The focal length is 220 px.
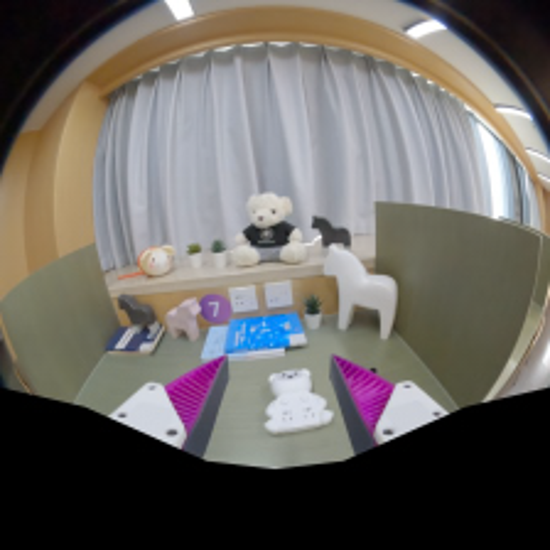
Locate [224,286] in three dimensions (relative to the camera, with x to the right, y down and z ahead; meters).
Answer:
(-0.165, 0.038, 0.687)

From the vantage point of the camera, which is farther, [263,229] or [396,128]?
[396,128]

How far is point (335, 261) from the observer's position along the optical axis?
0.604 meters

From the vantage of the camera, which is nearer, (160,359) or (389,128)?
(160,359)

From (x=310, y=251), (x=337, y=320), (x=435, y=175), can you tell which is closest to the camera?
(x=337, y=320)

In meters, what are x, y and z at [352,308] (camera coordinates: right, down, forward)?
(0.230, 0.101, 0.610)

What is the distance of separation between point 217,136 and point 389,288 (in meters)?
0.994

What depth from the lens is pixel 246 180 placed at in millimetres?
955

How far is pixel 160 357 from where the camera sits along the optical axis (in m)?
0.584

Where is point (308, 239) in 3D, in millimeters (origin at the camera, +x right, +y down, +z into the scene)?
(159, -169, 1026)

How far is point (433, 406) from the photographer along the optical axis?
63 millimetres

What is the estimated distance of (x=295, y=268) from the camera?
0.683m

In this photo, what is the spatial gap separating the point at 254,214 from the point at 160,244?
0.645 metres

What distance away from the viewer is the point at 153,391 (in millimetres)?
86

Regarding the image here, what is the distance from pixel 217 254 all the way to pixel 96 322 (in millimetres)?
548

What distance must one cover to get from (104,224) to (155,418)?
1.373 meters

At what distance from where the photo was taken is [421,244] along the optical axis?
428 mm

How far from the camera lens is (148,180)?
0.898m

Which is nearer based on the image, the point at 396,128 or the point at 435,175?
the point at 396,128

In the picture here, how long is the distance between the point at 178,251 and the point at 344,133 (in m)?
1.067

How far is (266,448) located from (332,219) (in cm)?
109.2

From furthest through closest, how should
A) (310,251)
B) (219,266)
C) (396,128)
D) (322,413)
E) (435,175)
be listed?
(435,175), (396,128), (310,251), (219,266), (322,413)

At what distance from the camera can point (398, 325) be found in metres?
0.564
